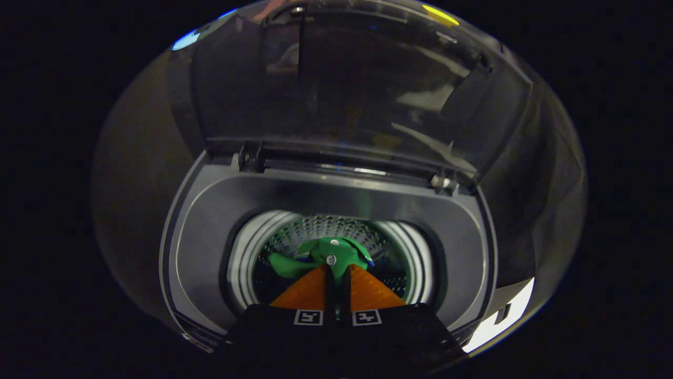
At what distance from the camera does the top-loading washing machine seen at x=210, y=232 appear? 13.5 cm.
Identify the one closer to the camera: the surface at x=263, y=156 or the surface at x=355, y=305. The surface at x=355, y=305.
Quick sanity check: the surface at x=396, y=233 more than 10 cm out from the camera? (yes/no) Yes.
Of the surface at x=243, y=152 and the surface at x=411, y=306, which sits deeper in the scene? The surface at x=243, y=152.
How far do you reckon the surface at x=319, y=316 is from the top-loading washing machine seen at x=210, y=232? 14.4 cm.
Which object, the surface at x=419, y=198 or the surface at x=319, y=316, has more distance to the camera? The surface at x=419, y=198.
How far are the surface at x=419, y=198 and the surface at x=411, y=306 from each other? 11.9 cm.
